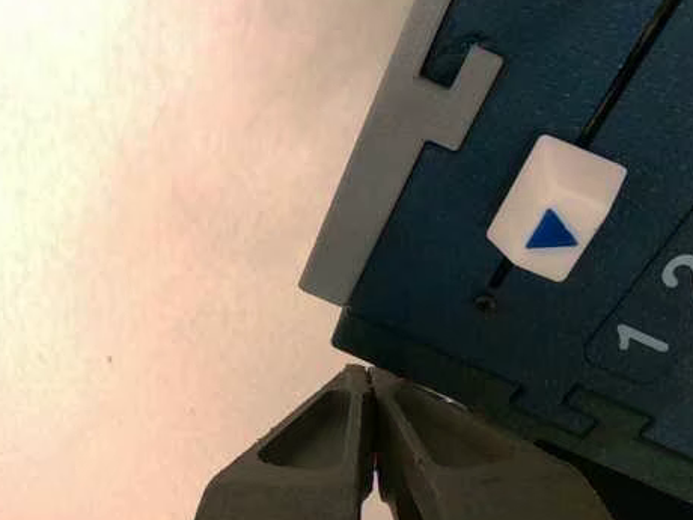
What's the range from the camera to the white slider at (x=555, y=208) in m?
0.09 m.
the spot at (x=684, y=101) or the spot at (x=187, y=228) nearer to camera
The spot at (x=684, y=101).
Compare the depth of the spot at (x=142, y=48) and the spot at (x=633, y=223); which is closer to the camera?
The spot at (x=633, y=223).
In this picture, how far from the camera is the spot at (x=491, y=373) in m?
0.12 m.
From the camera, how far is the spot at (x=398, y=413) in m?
0.11 m.
